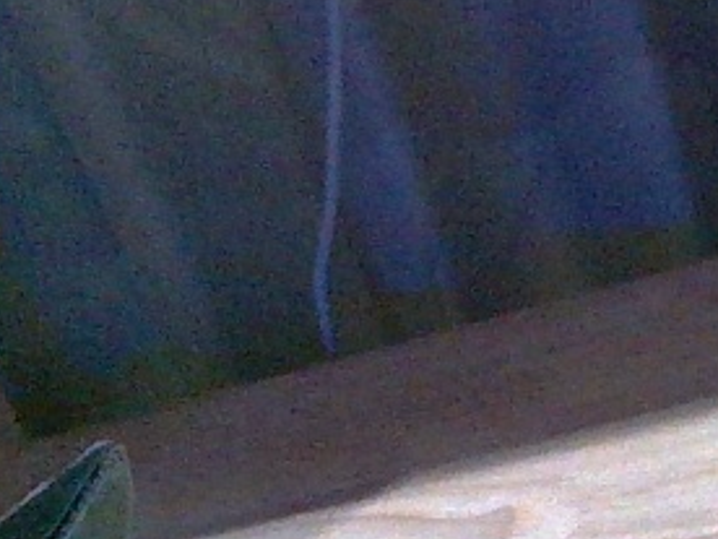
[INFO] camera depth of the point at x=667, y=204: 24.2 in.
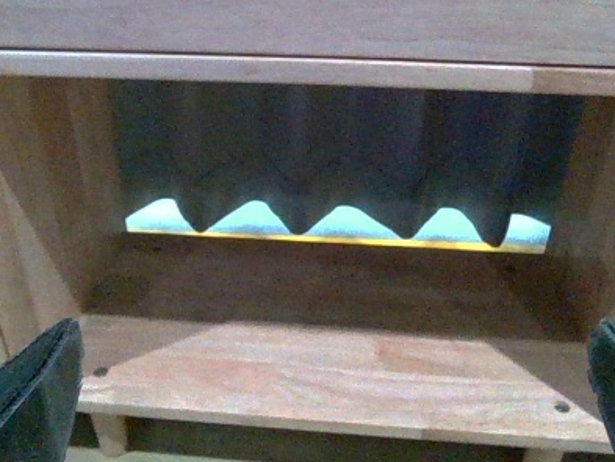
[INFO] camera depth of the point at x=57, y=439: 3.6 in.
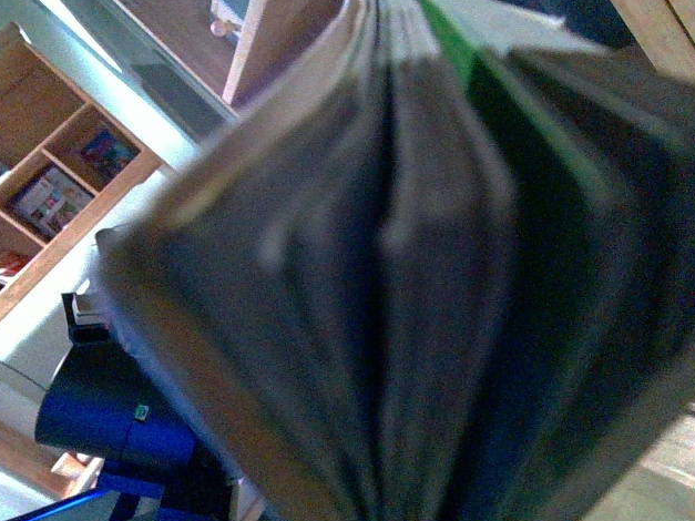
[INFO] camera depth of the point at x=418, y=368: 2.6 in.
